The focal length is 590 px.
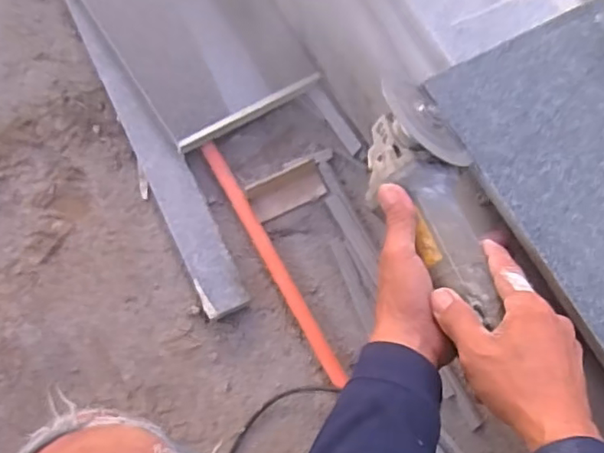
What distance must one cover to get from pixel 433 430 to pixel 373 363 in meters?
0.069

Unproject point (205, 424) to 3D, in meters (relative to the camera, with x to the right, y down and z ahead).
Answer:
(-0.119, 0.246, 0.706)

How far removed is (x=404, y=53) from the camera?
0.651 m

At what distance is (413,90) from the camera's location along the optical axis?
1.836 ft

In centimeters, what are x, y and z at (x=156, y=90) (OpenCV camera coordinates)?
(-19.3, -17.3, 84.2)

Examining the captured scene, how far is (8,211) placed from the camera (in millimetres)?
828

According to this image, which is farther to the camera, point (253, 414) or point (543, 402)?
point (253, 414)

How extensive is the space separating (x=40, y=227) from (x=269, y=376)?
368mm

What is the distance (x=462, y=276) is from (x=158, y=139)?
503mm

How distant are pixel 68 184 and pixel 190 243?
198 millimetres

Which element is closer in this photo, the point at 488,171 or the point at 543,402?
the point at 543,402

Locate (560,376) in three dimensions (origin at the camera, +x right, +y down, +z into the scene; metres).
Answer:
(0.175, 0.102, 0.382)

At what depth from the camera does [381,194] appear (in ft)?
1.716

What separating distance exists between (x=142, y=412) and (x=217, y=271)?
200 mm

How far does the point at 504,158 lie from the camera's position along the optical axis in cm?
54.2

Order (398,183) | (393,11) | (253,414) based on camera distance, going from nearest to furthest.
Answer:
(398,183) → (393,11) → (253,414)

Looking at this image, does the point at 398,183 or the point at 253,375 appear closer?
the point at 398,183

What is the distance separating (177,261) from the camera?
2.548 feet

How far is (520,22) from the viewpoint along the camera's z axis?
2.064 feet

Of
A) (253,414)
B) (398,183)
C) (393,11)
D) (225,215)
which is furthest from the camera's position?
(225,215)

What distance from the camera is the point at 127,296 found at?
77.2cm

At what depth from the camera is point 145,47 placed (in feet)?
2.848

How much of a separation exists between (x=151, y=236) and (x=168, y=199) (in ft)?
0.173
